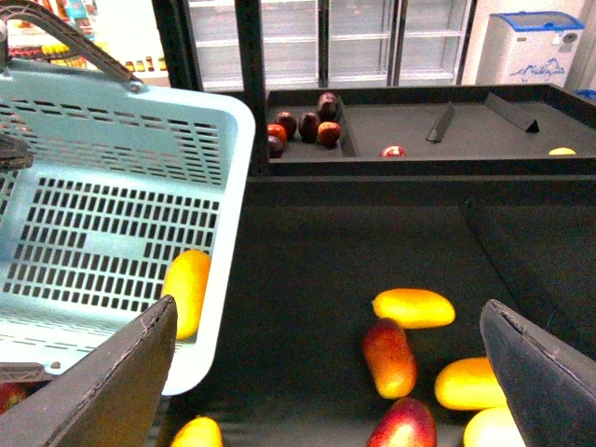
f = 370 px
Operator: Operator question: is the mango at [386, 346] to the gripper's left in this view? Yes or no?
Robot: No.
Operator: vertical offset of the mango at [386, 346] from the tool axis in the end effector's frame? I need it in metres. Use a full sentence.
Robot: The gripper's vertical error to the mango at [386, 346], expressed in its own frame, is 0.323 m down.
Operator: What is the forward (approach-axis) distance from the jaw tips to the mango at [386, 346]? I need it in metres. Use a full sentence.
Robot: The along-axis distance from the fingertips to the mango at [386, 346] works out to 0.280 m.
